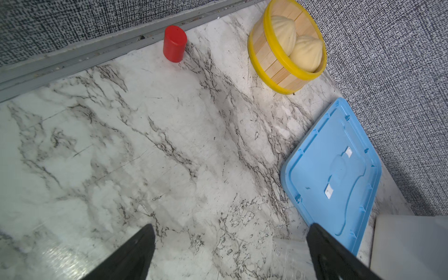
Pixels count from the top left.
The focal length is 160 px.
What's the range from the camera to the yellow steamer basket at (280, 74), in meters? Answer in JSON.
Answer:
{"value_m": 0.299}
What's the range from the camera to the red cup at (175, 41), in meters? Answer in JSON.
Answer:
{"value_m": 0.213}
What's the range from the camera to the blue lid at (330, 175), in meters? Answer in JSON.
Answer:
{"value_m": 0.356}
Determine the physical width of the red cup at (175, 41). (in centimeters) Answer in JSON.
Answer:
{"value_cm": 3.0}
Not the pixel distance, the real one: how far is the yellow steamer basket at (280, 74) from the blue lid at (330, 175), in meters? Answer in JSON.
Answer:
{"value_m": 0.239}
